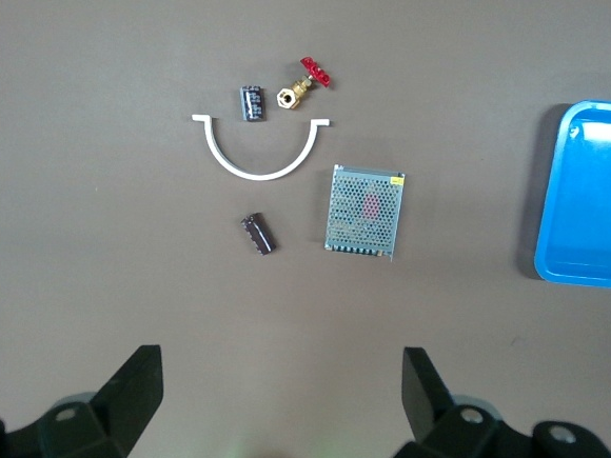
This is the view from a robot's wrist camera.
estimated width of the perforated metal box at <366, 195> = 99 mm.
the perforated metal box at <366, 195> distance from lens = 583 mm.
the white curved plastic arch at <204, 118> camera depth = 587 mm.
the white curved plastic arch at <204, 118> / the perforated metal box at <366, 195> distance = 256 mm.
